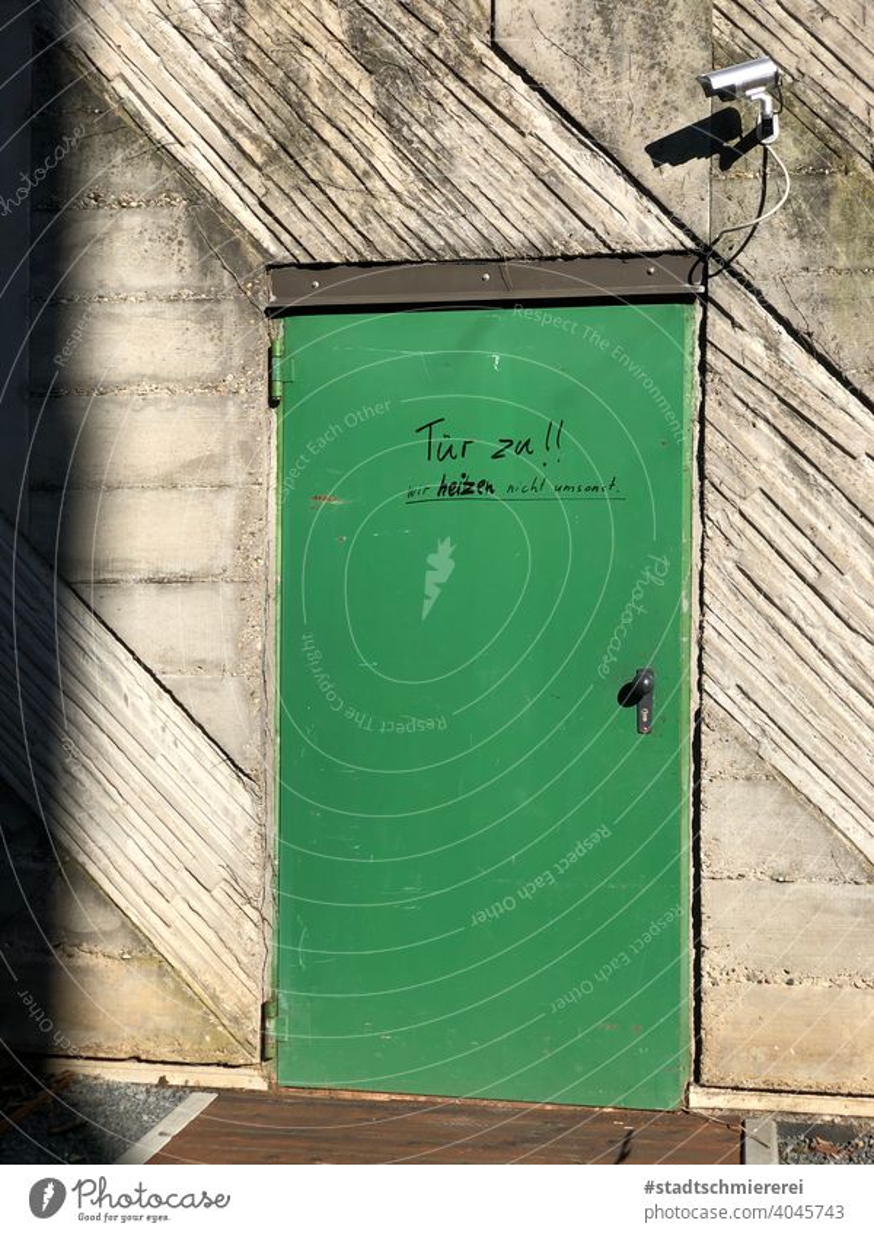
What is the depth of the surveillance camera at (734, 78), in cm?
428.9
